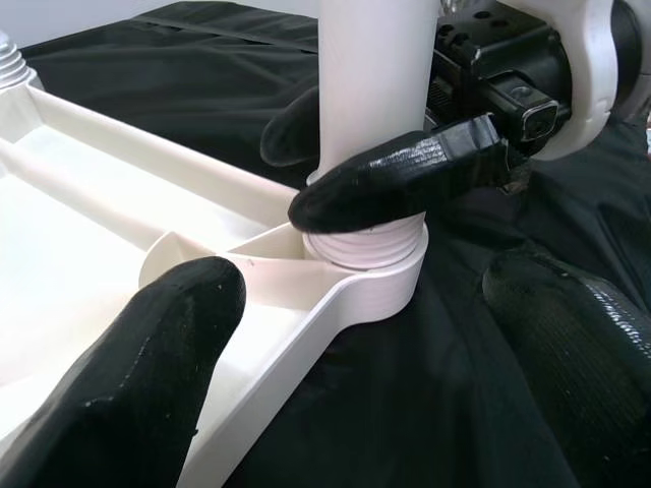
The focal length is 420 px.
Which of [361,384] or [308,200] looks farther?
[361,384]

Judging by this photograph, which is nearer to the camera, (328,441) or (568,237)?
(328,441)

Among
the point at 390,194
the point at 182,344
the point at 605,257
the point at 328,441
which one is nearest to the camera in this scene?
the point at 182,344

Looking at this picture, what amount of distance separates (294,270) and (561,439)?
0.12 m

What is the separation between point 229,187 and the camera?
0.23m

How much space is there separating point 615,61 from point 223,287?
13.4 cm

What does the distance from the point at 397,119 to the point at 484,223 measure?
5.19 inches

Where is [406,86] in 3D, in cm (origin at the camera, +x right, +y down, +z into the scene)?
(2.4, -4.8, 12.4)

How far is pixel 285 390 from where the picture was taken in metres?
0.16

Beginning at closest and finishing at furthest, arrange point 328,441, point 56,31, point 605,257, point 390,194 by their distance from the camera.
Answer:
point 390,194, point 328,441, point 605,257, point 56,31

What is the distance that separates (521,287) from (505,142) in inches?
2.23

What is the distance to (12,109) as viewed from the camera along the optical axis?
0.29 meters

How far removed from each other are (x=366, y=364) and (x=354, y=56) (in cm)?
12.5

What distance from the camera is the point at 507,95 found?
0.12 meters

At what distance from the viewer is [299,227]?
141 mm

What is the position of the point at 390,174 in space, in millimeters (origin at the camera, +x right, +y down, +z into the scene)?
(18, -19, 115)

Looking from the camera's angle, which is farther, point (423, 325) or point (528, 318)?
point (423, 325)

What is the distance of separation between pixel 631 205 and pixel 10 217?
37.4 cm

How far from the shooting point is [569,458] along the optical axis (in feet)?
0.23

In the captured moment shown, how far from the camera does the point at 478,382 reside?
0.17 meters

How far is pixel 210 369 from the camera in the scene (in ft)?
0.28

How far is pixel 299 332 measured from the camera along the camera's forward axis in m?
0.15

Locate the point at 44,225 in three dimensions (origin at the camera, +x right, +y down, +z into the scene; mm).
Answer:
(-170, -11, 242)
